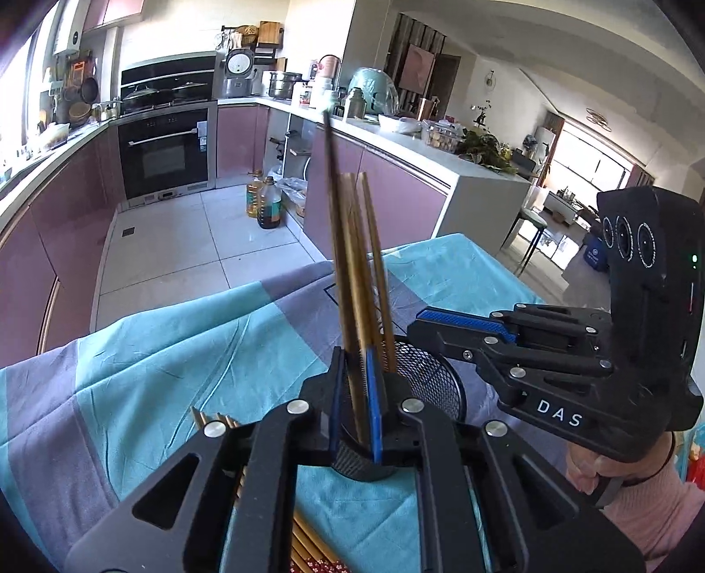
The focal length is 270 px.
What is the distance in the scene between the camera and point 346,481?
0.582 feet

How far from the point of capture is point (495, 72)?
3.105 meters

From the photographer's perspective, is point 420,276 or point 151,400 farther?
point 420,276

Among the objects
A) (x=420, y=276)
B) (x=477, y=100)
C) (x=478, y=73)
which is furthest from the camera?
(x=477, y=100)

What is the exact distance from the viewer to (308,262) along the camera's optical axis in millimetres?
1548

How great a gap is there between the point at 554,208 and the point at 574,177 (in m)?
1.928

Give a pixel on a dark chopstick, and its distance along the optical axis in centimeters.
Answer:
(337, 229), 14.9 centimeters

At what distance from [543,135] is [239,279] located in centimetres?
654.7

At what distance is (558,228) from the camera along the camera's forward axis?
130.34 inches

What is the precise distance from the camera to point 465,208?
2.477 feet

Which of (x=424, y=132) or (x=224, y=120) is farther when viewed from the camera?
(x=224, y=120)

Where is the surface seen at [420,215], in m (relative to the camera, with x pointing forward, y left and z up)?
(0.795, -0.198, 0.212)

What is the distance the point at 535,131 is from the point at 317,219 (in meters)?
6.239

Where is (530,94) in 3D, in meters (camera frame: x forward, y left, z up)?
(3.684, -3.659, 3.976)

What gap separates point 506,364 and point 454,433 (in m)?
0.062

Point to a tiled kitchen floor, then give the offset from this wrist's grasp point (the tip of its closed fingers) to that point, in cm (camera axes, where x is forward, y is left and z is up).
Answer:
(176,247), offset (129.2, 111.3, 26.8)

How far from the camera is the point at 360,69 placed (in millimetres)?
1278

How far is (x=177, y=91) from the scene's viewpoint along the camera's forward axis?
54.11 inches

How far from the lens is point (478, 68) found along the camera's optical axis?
9.749ft

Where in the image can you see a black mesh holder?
(434, 379)
